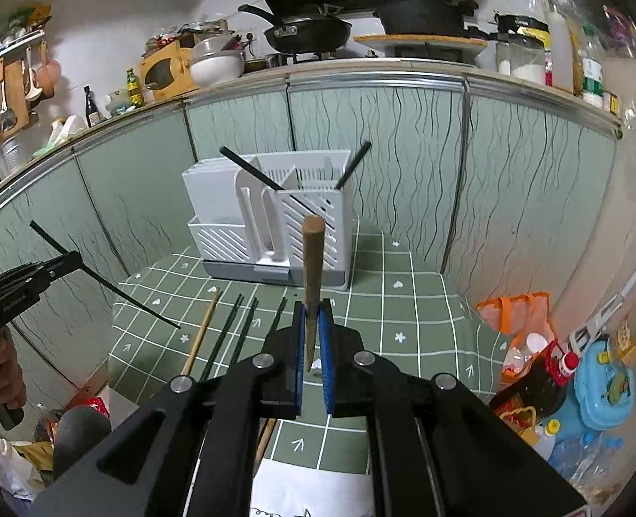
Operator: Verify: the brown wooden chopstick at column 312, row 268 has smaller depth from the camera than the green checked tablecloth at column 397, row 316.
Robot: Yes.
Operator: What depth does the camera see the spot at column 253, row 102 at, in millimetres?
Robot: 649 millimetres.
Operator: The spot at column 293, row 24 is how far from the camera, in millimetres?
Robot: 584 millimetres.
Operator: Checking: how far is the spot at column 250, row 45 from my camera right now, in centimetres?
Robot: 102.3 centimetres.
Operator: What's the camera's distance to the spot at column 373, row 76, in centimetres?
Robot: 48.5 centimetres.
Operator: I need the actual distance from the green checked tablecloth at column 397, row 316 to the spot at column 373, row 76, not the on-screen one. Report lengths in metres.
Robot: 0.509 metres.
